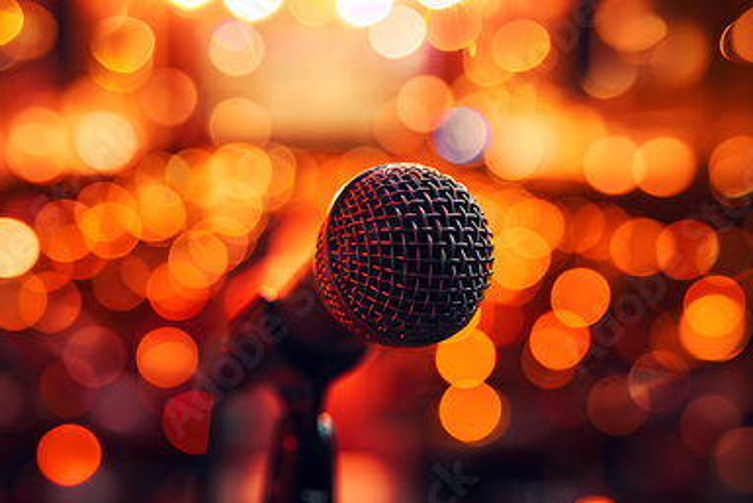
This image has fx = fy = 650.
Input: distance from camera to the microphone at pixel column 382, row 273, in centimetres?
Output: 18.2 cm
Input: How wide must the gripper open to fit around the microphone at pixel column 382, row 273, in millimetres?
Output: 49 mm
